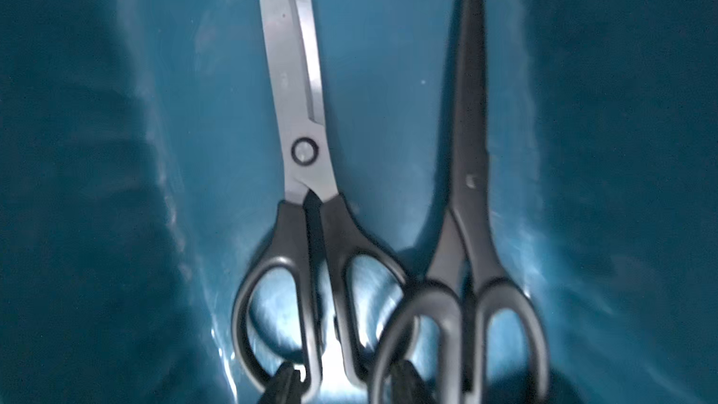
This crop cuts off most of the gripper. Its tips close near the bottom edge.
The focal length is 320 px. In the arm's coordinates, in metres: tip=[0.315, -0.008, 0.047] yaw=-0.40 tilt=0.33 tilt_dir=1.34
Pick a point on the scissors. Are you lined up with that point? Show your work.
Scissors: at (465, 238)
Where the gripper would land: (331, 325)
Offset right in the image: about 0.049 m
Offset up in the image: about 0.036 m
Image right, in the arm's axes = (cos(yaw), sin(yaw)) = (cos(-0.40), sin(-0.40)) = (0.921, -0.389)
Image up, in the arm's axes = (-sin(yaw), cos(yaw)) = (0.389, 0.921)
Move = offset right * image right + offset up * image up = 0.049 * (0.921, -0.389) + 0.036 * (0.389, 0.921) = (0.059, 0.014) m
Goal = tip + move = (0.315, -0.008) + (0.059, 0.014) = (0.374, 0.006) m
Length of the move = sqrt(0.059^2 + 0.014^2) = 0.061 m
Lined up (within 0.02 m)? 0.061 >= 0.02, so no
